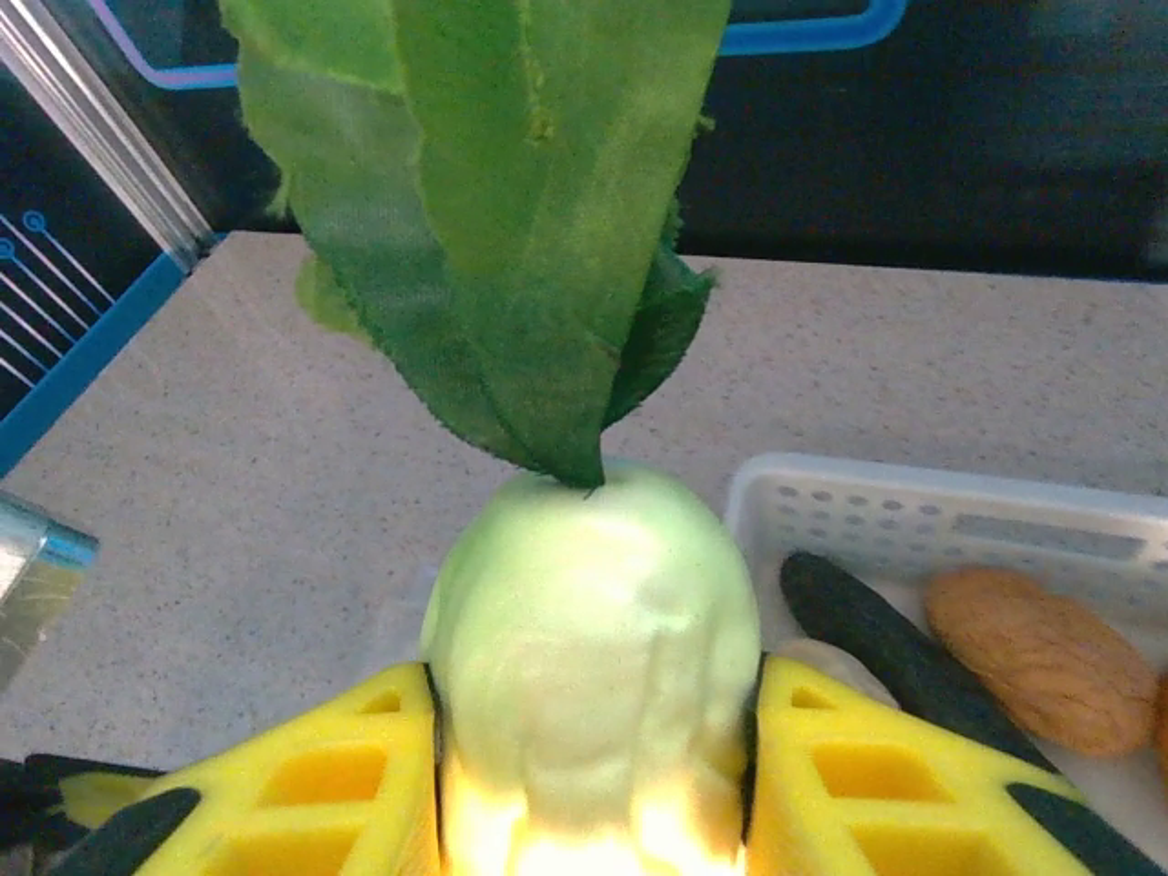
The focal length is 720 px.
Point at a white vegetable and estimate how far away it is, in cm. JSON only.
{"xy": [590, 630], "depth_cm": 7.7}
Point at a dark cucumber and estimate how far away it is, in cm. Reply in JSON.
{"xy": [836, 610], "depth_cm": 32.2}
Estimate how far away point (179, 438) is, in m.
0.543
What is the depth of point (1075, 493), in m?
0.280
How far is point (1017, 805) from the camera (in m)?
0.061
